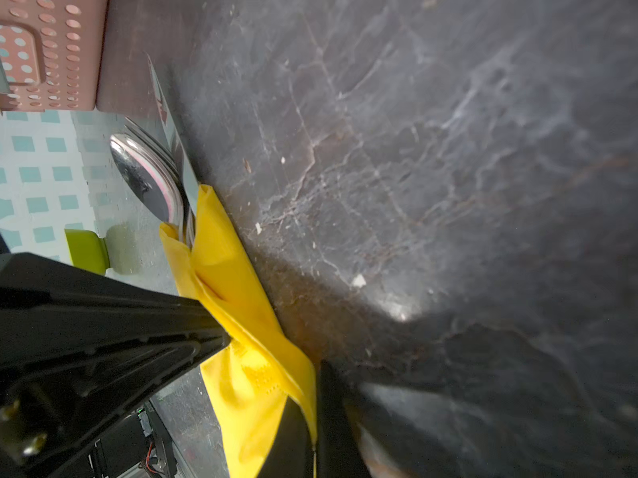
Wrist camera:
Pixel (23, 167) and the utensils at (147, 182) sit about 65.4 cm from each other.
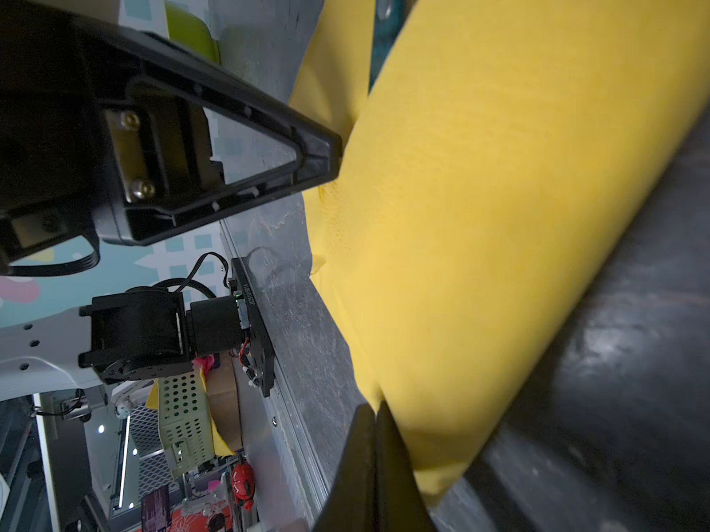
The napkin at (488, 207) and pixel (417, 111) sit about 2.5 cm from each other.
